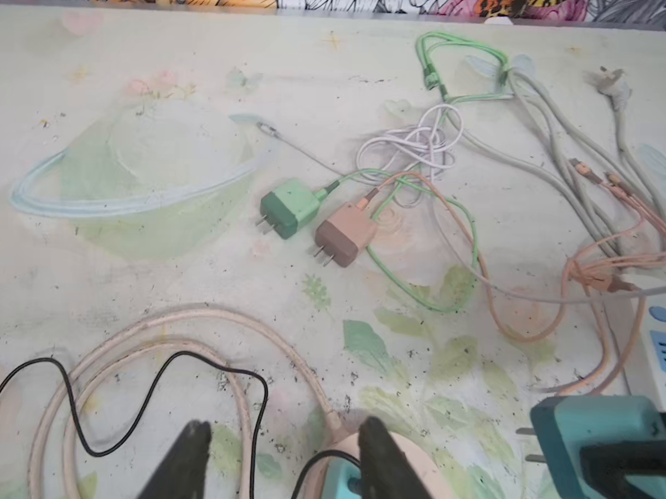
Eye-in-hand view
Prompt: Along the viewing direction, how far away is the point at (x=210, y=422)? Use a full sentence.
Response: The distance from the camera to the point at (x=210, y=422) is 28.3 cm.

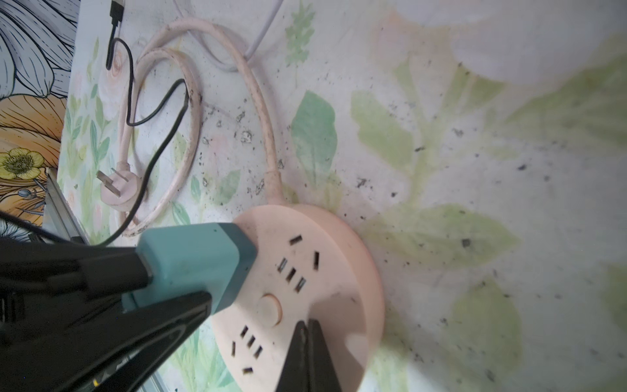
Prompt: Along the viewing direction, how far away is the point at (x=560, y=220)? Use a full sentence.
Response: The distance from the camera to the point at (x=560, y=220) is 7.9 cm.

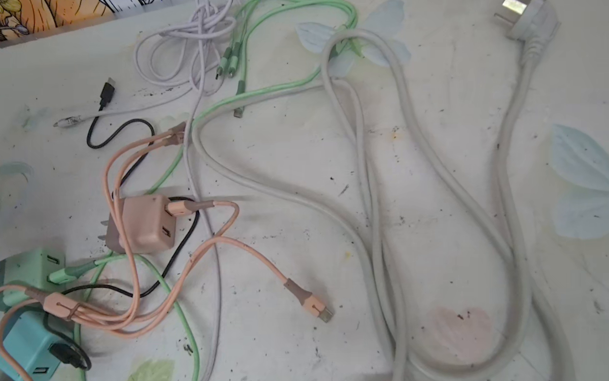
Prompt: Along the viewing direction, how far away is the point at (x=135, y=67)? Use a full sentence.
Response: The distance from the camera to the point at (x=135, y=67) is 38.0 cm.

